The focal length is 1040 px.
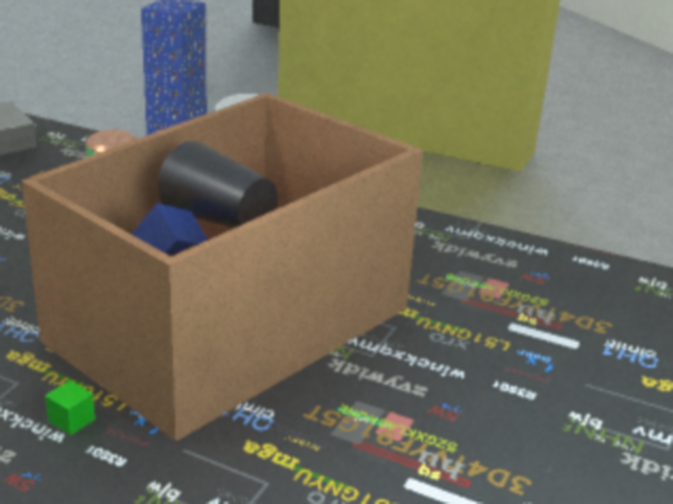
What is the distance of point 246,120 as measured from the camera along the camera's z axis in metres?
1.06

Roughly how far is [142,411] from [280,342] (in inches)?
5.33

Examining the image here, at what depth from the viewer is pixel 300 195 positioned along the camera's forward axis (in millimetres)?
1090

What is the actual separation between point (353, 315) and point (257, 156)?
0.22m

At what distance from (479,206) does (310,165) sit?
1913 mm

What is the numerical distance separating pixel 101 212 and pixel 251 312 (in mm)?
193

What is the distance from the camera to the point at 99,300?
0.86 metres

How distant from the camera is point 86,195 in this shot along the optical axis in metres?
0.94

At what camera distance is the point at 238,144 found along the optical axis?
1.07 m

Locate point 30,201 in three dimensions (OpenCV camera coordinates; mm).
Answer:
(-265, -45, 885)

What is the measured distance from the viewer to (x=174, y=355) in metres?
0.81

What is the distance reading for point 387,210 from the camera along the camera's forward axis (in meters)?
0.96

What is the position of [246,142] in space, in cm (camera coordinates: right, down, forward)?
(-9.2, -11.3, 107.5)

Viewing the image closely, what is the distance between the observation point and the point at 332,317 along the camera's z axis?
3.155 feet
